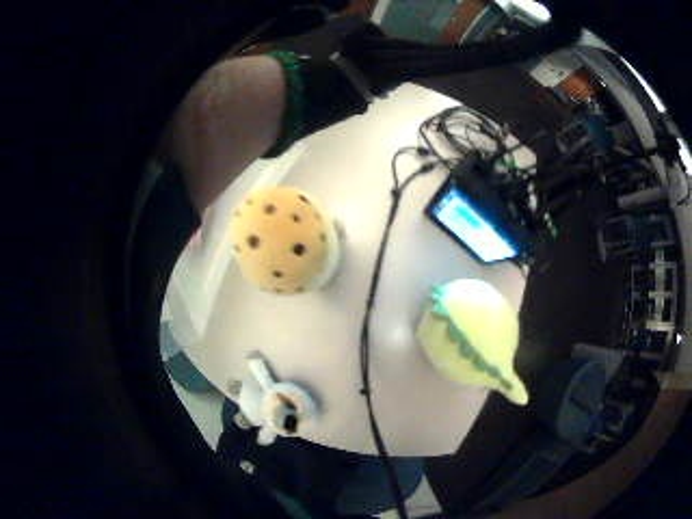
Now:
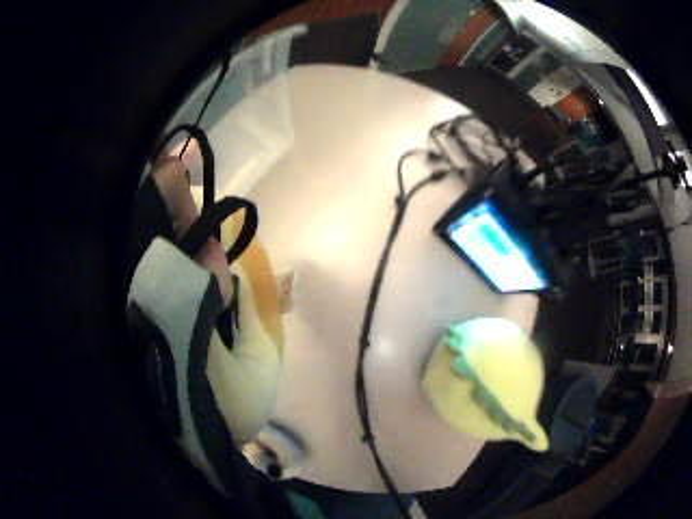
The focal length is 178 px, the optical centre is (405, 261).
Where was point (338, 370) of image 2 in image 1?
[349, 332]
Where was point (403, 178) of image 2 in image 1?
[397, 172]
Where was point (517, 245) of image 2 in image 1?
[484, 219]
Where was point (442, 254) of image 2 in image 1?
[433, 232]
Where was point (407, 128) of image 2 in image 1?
[401, 126]
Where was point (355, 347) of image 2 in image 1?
[363, 308]
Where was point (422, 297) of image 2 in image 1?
[417, 269]
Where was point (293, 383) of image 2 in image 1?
[312, 347]
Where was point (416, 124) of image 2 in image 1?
[409, 121]
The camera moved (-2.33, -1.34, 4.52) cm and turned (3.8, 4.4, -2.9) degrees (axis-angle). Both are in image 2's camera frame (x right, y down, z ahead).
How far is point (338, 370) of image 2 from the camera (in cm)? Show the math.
Match in image 1: (349, 332)
Lens distortion: too large to triangulate
Depth ≈ 15.9 cm
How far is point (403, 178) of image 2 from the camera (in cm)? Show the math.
Match in image 1: (397, 172)
Lens distortion: too large to triangulate
Depth ≈ 21.7 cm
